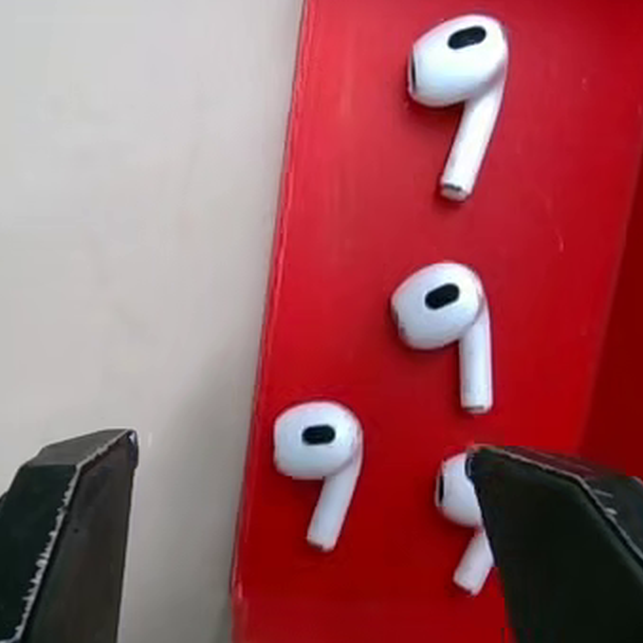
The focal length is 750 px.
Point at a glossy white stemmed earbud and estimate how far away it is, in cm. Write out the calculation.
Position in the image: (458, 63)
Edges: (458, 18), (458, 200)
Size in pixels = 200 − 18 = 182 px
Actual size ≈ 3.2 cm
Distance from the camera = focal length × actual size ÷ size in pixels = 750 × 3.2 ÷ 182 = 13.2 cm
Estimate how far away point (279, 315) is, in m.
0.151
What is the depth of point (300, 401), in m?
0.154
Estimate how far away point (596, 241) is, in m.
0.151
